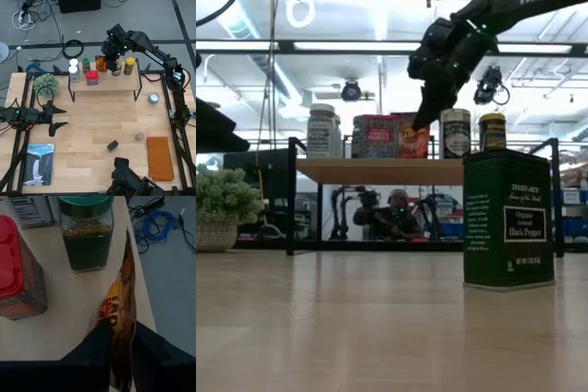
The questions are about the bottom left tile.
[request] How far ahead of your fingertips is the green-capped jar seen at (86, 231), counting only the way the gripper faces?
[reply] 4.7 centimeters
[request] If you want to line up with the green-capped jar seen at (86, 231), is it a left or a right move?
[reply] Left
